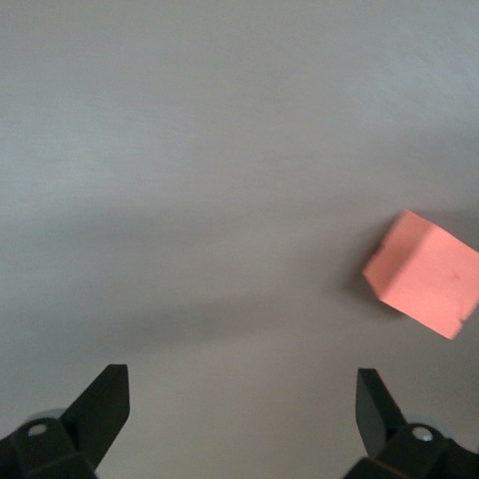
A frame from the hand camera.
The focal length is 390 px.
Q: the orange block less than 200 millimetres from the end effector fingertips
A: Yes
